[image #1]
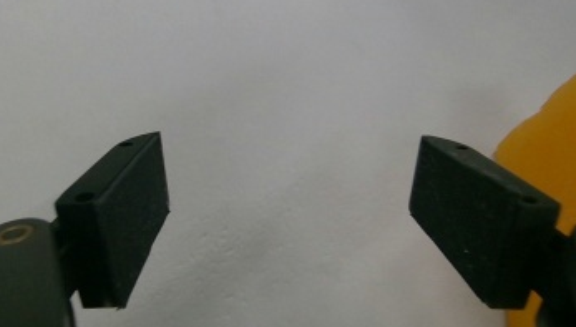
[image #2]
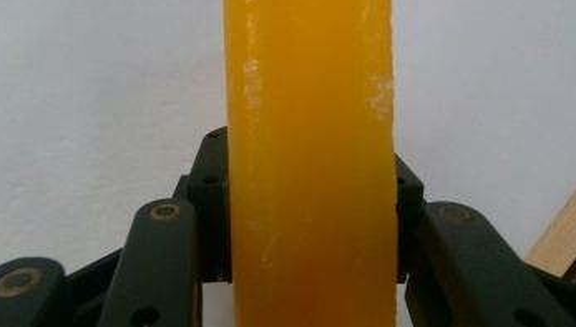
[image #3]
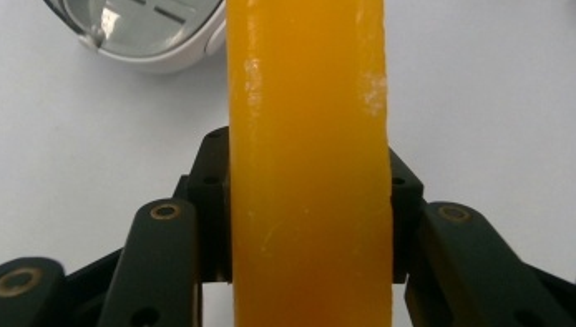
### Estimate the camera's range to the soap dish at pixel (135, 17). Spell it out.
Sixteen centimetres

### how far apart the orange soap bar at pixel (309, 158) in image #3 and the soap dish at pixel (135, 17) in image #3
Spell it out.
Thirteen centimetres

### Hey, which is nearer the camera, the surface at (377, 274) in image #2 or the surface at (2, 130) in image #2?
The surface at (377, 274) in image #2

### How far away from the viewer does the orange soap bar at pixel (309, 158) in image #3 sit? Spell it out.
Seven centimetres

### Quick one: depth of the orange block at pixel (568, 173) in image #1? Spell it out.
Thirteen centimetres

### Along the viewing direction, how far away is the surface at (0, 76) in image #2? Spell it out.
Twelve centimetres

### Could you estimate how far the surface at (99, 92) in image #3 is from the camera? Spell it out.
Nineteen centimetres

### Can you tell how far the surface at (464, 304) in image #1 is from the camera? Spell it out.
Fifteen centimetres

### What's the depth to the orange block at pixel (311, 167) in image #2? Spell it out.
Seven centimetres

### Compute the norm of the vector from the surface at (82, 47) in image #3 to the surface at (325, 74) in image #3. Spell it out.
Eighteen centimetres

